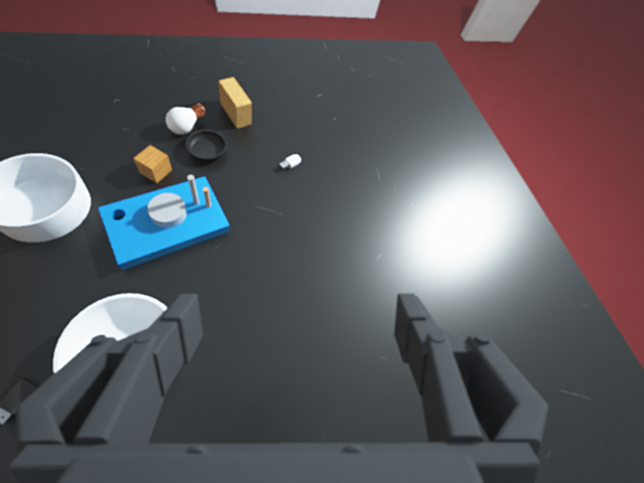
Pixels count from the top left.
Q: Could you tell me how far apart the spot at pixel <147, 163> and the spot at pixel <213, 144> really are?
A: 0.097 m
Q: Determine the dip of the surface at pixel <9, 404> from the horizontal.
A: 1 deg
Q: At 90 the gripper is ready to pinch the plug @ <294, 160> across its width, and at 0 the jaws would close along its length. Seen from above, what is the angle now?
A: 42 deg
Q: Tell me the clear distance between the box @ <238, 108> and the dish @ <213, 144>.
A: 0.034 m
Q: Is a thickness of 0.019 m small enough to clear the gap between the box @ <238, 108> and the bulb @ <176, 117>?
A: Yep
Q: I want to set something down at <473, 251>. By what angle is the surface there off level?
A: 0 deg
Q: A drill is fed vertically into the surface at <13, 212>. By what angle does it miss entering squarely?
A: 0 deg
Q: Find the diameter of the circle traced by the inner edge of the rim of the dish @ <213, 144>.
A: 0.049 m
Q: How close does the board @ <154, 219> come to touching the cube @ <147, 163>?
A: 0.022 m
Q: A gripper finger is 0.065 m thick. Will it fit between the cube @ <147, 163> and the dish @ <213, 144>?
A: Nope
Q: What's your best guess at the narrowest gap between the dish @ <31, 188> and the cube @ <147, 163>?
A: 0.061 m
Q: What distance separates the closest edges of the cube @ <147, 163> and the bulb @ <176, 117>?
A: 0.045 m
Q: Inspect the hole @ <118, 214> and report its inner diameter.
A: 0.015 m
